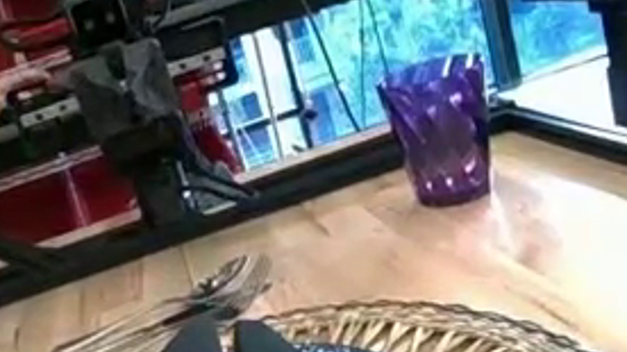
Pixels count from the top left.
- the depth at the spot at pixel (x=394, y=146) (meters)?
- The spot at pixel (x=394, y=146) sits about 0.828 meters away.
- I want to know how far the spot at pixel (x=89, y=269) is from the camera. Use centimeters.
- Maybe 74.2 centimeters.
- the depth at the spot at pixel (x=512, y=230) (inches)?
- I'd say 23.5 inches.
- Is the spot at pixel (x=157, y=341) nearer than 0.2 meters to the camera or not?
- no
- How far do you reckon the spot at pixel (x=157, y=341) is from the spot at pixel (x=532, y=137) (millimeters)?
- I'd say 440 millimeters.
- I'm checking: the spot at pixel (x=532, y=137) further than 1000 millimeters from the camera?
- no
